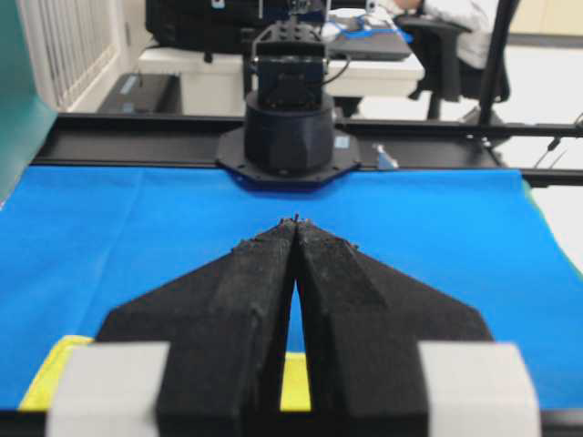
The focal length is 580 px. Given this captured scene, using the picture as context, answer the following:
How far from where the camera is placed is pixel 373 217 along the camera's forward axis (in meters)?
0.583

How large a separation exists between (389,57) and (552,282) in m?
0.652

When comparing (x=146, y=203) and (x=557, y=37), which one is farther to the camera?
(x=557, y=37)

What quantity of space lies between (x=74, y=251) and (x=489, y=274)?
37.2cm

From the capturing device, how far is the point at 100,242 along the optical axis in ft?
1.737

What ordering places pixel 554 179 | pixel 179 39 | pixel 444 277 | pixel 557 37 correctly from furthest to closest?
pixel 557 37, pixel 179 39, pixel 554 179, pixel 444 277

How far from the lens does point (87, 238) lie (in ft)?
1.751

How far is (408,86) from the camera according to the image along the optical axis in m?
1.065

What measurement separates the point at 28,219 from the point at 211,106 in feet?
2.072

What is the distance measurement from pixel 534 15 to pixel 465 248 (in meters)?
3.527

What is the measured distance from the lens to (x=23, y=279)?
0.488 meters

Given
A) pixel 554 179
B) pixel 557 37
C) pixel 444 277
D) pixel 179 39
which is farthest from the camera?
pixel 557 37

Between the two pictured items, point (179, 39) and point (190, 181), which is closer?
point (190, 181)

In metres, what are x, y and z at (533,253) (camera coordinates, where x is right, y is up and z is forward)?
(0.238, -0.036, 0.544)

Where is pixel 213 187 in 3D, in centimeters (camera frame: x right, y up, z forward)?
(-7.1, 2.9, 61.0)

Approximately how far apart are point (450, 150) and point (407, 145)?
0.167 ft

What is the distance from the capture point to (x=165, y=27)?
3.697ft

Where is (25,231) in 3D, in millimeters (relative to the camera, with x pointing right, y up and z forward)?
(-240, -16, 544)

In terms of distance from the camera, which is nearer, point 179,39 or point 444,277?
point 444,277

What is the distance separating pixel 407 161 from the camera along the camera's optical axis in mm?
675

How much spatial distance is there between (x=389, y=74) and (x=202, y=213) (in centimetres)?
61.4

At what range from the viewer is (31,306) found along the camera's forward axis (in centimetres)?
46.2

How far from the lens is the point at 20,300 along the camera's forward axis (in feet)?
1.531
